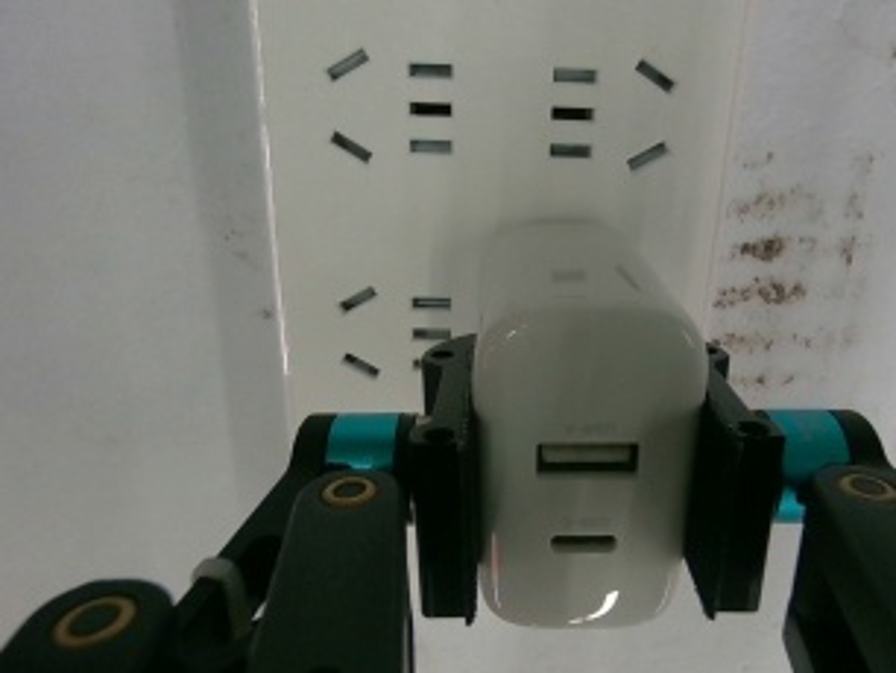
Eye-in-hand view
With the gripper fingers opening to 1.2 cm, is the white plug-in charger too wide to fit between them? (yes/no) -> yes
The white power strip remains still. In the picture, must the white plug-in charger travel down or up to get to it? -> up
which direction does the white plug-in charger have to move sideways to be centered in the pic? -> left
